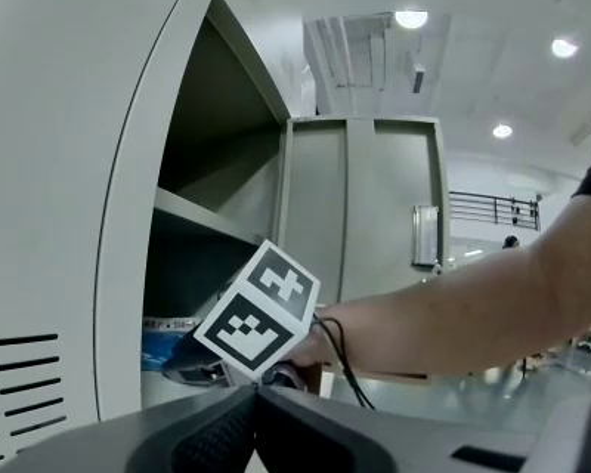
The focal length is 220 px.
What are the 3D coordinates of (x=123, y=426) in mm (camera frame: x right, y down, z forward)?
(-55, 62, 43)

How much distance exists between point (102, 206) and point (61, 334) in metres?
0.067

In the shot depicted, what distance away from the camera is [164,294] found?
466mm

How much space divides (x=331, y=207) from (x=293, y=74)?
28.9cm

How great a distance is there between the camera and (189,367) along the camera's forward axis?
0.186 m

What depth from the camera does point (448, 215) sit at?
0.319 m

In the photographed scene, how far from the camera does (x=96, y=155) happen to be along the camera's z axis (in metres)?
0.084

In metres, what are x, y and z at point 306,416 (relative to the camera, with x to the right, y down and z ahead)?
(0.007, 0.066, 0.068)

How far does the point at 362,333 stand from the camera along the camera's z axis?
0.182 meters

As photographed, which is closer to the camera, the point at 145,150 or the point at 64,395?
the point at 64,395

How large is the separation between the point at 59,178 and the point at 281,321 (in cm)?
15.0

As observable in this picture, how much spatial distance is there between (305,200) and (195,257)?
0.270 m

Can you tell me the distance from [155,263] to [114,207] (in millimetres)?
482

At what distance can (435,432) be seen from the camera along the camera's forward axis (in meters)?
0.052

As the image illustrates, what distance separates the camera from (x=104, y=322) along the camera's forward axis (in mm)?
83

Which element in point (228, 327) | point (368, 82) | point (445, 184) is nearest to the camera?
point (228, 327)

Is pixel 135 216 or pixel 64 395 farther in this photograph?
pixel 135 216

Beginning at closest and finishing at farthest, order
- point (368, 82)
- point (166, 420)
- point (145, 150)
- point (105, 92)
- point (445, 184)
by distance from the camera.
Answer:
point (166, 420)
point (105, 92)
point (145, 150)
point (445, 184)
point (368, 82)

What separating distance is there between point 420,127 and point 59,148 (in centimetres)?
45.2

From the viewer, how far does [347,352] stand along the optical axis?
0.606ft

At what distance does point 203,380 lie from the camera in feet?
0.620

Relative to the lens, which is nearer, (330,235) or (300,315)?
(300,315)

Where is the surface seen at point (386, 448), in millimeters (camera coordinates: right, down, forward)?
(30, 60, 47)
